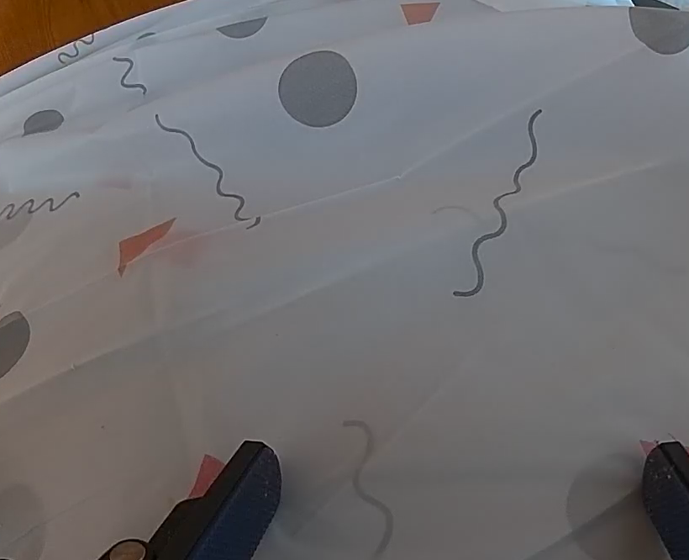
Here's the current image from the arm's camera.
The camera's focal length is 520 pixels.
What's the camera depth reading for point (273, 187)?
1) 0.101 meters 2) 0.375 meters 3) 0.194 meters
3

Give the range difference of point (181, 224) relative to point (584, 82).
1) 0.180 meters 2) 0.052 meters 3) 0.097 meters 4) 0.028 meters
4

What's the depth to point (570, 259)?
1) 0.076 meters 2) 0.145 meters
2

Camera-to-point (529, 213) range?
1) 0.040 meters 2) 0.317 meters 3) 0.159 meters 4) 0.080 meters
3

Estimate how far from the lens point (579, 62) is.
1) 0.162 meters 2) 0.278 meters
1

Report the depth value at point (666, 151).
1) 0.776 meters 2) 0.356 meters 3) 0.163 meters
3

